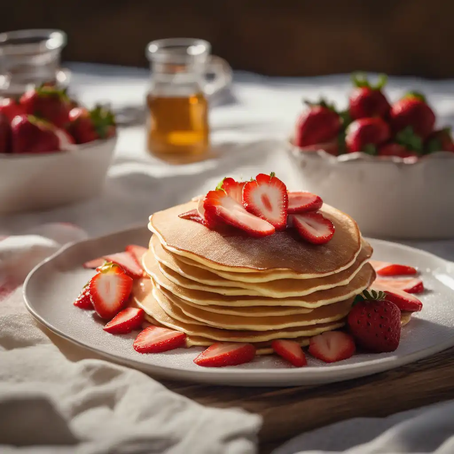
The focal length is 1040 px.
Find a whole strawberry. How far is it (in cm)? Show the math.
Pixel: (375, 322)
Endpoints: (364, 290), (385, 351)
Size in pixels = √((385 - 364)² + (351 - 290)²) = 65 px
Actual size ≈ 3.4 cm
Distance from the camera = focal length · actual size / size in pixels = 1040 · 3.4 / 65 = 54.4 cm
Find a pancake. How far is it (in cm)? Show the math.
Pixel: (262, 300)
Endpoints: (146, 271), (365, 287)
Size in pixels = √((365 - 146)² + (287 - 271)²) = 220 px
Actual size ≈ 12.1 cm
Distance from the camera = focal length · actual size / size in pixels = 1040 · 12.1 / 220 = 57.2 cm
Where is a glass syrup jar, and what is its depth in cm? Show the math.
Pixel: (181, 95)
Endpoints: (174, 156), (189, 38)
Size in pixels = √((189 - 174)² + (156 - 38)²) = 119 px
Actual size ≈ 11.0 cm
Distance from the camera = focal length · actual size / size in pixels = 1040 · 11.0 / 119 = 96.1 cm
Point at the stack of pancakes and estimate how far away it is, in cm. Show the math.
Pixel: (249, 281)
Endpoints: (138, 281), (373, 279)
Size in pixels = √((373 - 138)² + (281 - 279)²) = 235 px
Actual size ≈ 12.8 cm
Distance from the camera = focal length · actual size / size in pixels = 1040 · 12.8 / 235 = 56.6 cm
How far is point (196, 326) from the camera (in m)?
0.568
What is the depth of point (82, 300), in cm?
61.0
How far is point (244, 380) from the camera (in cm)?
51.8
